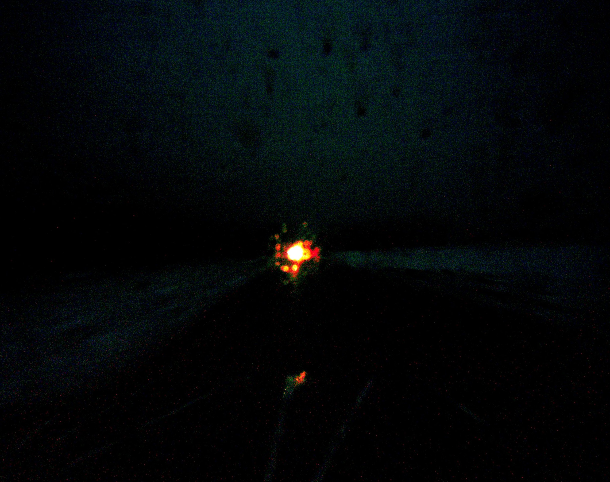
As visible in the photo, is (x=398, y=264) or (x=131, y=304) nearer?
(x=131, y=304)

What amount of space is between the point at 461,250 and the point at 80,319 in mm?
47557

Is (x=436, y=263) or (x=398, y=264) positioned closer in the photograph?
(x=436, y=263)

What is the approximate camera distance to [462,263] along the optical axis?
741 inches

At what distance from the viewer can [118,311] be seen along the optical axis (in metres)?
10.1

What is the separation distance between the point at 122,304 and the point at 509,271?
794 inches

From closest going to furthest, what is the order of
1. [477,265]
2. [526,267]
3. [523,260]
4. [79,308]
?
[79,308], [526,267], [477,265], [523,260]

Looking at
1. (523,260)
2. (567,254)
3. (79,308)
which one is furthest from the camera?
(567,254)

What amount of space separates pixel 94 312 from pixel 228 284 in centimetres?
621

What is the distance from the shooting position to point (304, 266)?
24.9 metres

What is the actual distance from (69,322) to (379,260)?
28522 mm

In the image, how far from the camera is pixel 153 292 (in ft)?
51.1

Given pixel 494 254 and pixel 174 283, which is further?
pixel 494 254

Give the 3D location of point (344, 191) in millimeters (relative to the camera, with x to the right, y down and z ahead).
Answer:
(162, -206, 1031)

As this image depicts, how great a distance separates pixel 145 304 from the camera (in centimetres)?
1130

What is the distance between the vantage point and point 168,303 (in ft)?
33.6

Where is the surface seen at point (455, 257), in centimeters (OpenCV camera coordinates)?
(1660, 184, 2770)

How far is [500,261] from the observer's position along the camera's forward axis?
66.1ft

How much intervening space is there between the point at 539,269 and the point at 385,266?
11196 millimetres

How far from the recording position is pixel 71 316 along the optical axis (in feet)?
30.7

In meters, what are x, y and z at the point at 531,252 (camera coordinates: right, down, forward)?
(23.91, 1.29, 26.97)

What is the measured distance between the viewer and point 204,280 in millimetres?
19659

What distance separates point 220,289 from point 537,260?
2231cm
